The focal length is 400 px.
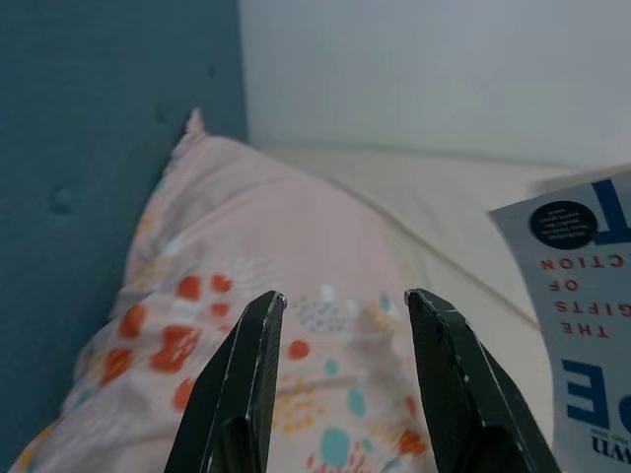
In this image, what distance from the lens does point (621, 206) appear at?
211 mm

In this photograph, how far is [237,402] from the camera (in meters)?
0.070

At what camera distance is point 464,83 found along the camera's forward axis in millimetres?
885

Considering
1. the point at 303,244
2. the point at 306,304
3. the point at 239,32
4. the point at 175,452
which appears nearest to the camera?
the point at 175,452

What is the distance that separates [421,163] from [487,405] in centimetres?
92.8

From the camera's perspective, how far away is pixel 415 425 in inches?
15.47

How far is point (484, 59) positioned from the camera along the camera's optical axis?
0.855 meters

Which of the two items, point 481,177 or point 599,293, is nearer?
point 599,293

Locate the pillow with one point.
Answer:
(247, 296)

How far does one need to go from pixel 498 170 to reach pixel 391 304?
0.580 m

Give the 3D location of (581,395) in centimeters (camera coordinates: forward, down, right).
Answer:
(27.0, 10.7, 18.2)

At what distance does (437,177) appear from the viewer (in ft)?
2.947

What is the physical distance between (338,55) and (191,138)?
1.477ft

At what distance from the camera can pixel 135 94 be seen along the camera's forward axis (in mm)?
442

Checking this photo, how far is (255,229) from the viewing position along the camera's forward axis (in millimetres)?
479

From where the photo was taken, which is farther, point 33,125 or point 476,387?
point 33,125

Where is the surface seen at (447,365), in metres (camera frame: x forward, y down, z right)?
(0.081, 0.026, 0.027)

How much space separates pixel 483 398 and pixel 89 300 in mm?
407
